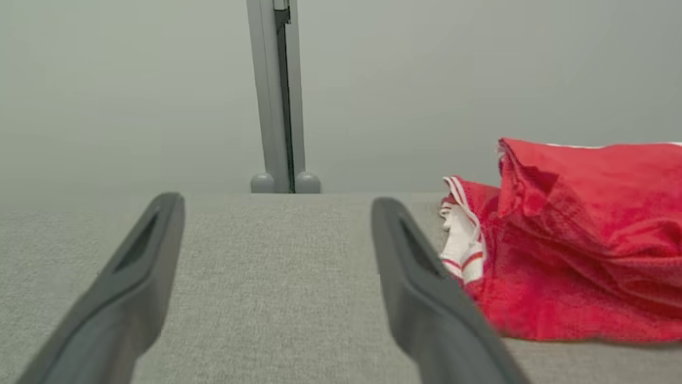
Input: what depth is the point at (629, 257) at
Output: 26.5cm
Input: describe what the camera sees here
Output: Two dark grey gripper fingers point over a grey fabric-like surface, with crumpled red cloth with white trim on the right and a pale panel with a grey vertical post behind.
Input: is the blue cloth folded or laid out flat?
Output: It's red, and it's bunched or folded up.
